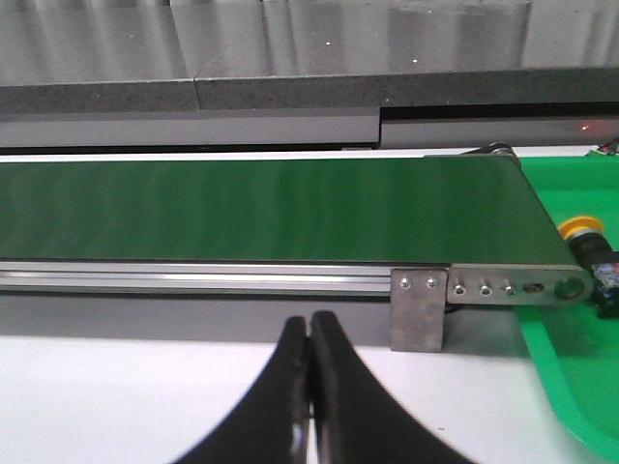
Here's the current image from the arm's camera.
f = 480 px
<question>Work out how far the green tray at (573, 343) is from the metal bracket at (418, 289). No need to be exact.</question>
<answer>roughly 113 millimeters</answer>
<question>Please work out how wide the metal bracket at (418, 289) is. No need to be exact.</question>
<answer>roughly 33 millimeters</answer>
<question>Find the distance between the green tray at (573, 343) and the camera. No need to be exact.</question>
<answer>roughly 313 millimeters</answer>
